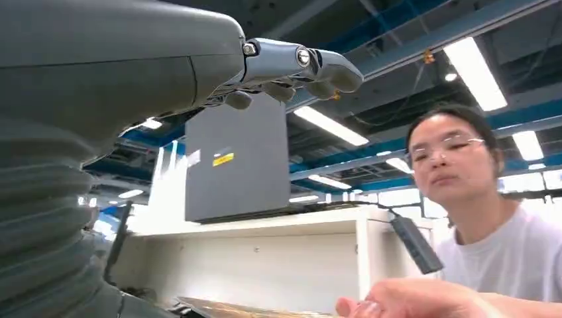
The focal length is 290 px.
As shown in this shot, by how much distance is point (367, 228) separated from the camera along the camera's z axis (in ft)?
1.091

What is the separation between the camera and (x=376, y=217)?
34.4 centimetres
